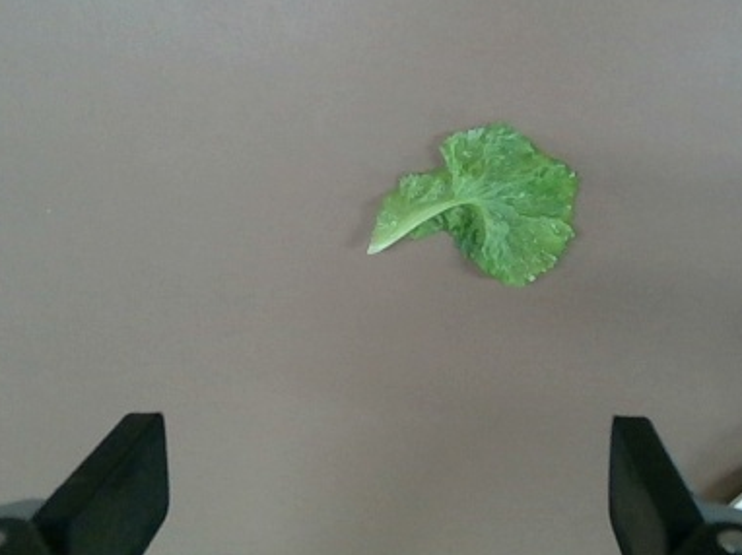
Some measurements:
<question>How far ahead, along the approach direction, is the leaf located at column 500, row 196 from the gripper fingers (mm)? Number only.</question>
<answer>439</answer>
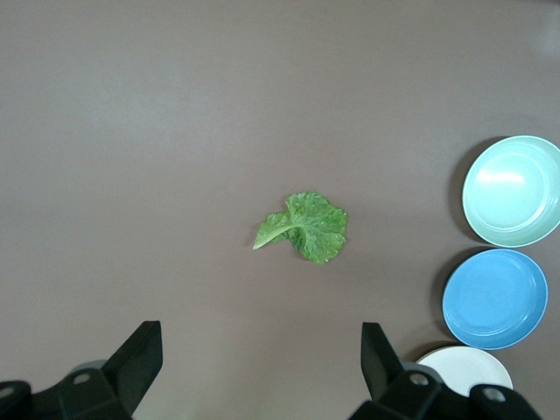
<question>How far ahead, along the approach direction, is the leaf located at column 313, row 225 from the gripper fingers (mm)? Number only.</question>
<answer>439</answer>
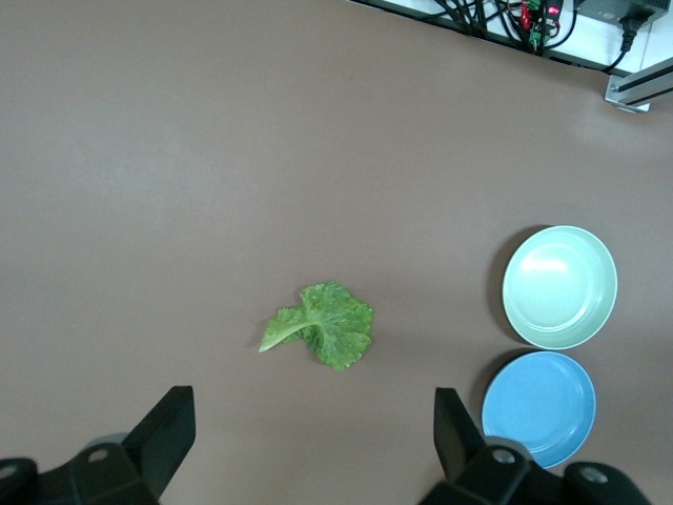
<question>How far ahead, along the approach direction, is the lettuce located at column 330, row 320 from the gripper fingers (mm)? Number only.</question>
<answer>436</answer>
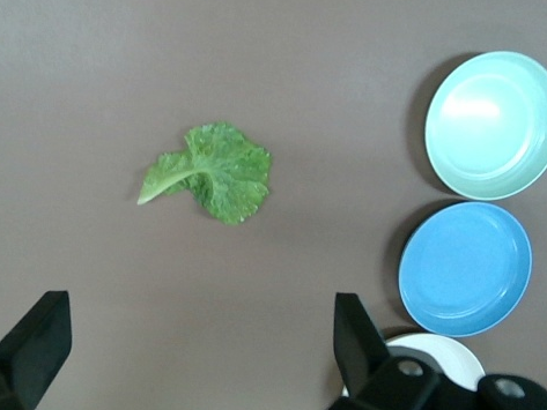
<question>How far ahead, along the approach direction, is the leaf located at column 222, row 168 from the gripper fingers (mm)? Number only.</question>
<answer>403</answer>
